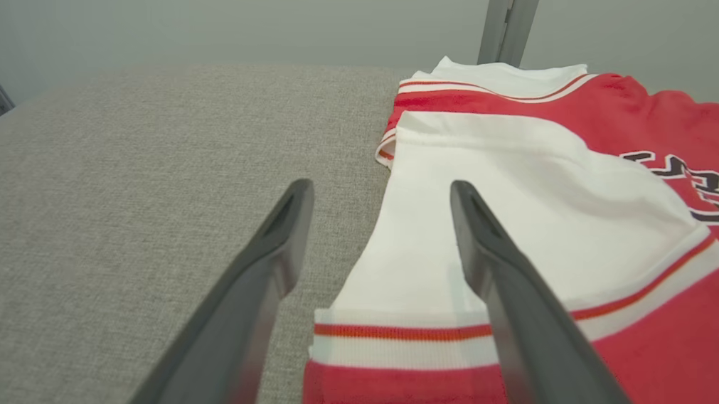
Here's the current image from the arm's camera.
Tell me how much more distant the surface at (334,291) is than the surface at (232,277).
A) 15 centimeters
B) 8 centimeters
B)
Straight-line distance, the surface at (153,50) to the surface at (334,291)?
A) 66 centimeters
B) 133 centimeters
A)
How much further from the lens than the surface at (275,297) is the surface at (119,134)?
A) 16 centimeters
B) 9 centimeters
A)
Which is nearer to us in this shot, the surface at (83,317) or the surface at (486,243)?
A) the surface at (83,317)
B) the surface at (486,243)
B)
